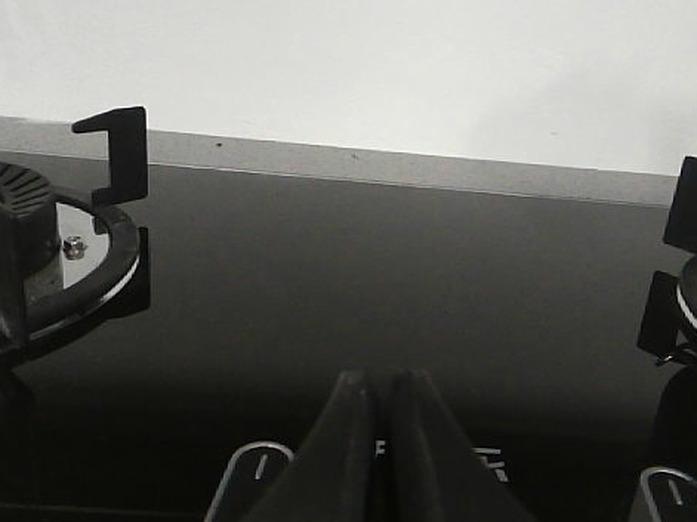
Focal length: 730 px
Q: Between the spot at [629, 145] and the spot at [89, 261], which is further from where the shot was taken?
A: the spot at [629, 145]
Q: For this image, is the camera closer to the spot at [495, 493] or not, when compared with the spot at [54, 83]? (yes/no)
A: yes
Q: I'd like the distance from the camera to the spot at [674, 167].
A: 572 millimetres
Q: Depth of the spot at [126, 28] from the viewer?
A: 533 millimetres
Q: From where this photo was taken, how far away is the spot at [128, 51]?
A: 540 millimetres
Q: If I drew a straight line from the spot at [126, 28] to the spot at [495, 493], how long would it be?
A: 524 millimetres
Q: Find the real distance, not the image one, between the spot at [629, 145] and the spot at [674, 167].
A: 43 millimetres
